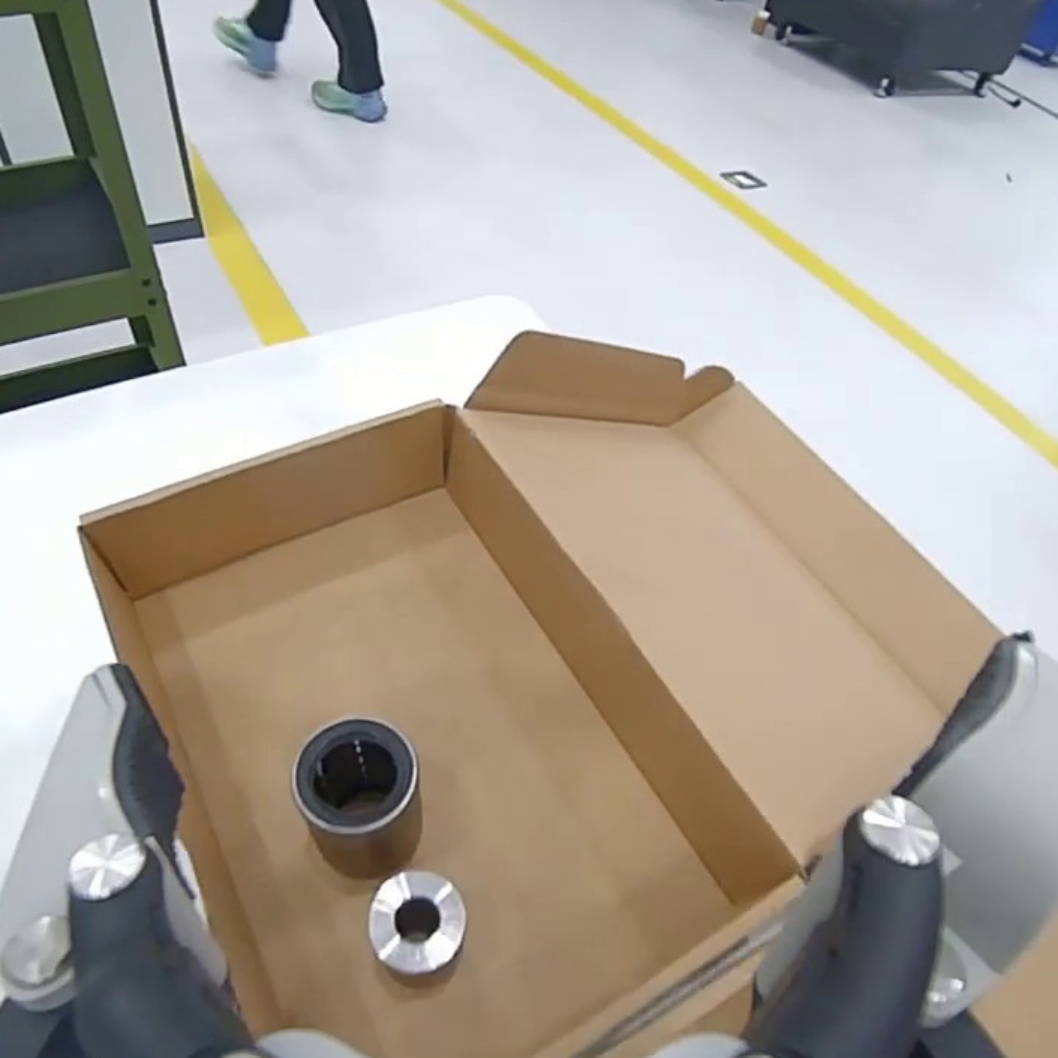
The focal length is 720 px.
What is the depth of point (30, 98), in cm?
137.8
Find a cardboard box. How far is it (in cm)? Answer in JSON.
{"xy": [649, 649], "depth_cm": 33.7}
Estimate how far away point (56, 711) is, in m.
0.370
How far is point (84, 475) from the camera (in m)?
0.458
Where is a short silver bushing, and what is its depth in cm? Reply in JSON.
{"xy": [415, 925], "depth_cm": 28.9}
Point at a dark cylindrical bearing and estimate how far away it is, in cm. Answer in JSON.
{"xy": [355, 777], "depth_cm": 31.6}
